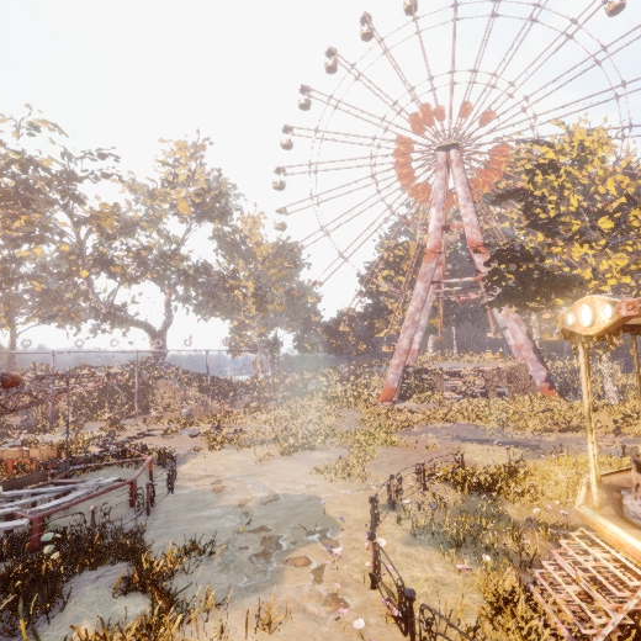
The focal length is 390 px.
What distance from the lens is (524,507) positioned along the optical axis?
11.3 metres

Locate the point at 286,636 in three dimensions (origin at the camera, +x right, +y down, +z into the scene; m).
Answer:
(-0.53, 5.00, 6.15)

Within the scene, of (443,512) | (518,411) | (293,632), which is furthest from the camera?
(518,411)

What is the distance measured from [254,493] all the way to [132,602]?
6084 millimetres

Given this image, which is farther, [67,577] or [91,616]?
[67,577]

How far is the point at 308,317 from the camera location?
79.4 meters

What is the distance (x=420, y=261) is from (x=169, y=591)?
55.6 meters

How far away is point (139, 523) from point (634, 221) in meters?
28.3

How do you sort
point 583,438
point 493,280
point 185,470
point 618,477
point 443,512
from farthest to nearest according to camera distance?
point 493,280 > point 583,438 > point 185,470 > point 443,512 > point 618,477

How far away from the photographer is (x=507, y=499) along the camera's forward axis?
11611 mm

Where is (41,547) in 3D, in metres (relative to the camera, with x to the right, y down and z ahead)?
(-6.15, 5.03, 8.70)

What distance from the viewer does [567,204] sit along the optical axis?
26.2 m

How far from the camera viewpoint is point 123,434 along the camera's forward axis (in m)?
27.0

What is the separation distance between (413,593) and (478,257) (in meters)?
37.7

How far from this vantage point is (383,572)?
784 cm

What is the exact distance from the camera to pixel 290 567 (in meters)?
8.26

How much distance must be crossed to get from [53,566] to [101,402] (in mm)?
33731

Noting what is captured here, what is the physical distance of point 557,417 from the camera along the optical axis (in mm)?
25117

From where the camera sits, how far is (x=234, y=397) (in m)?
48.9

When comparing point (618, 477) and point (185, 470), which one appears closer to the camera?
point (618, 477)

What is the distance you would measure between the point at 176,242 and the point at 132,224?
28.7 feet

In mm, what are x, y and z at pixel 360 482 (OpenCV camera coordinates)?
(1424, 5732, 13793)
